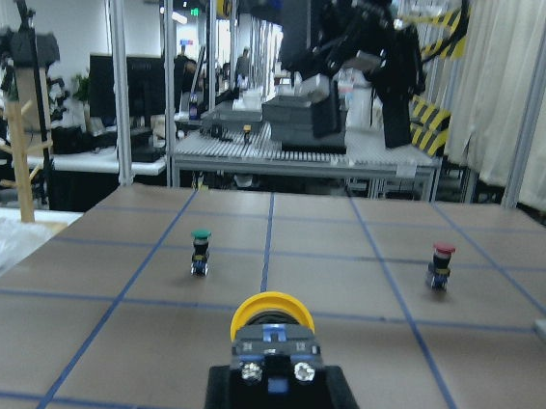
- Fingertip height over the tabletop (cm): 27
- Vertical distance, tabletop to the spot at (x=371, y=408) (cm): 0
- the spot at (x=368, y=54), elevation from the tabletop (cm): 39
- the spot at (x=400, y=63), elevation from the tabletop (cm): 38
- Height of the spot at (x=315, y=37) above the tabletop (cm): 40
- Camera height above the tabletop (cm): 37
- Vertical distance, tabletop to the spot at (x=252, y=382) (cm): 29
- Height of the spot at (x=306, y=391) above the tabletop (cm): 28
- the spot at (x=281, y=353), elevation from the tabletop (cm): 29
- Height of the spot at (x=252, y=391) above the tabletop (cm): 28
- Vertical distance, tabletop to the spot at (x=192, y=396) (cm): 0
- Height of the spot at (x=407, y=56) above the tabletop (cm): 39
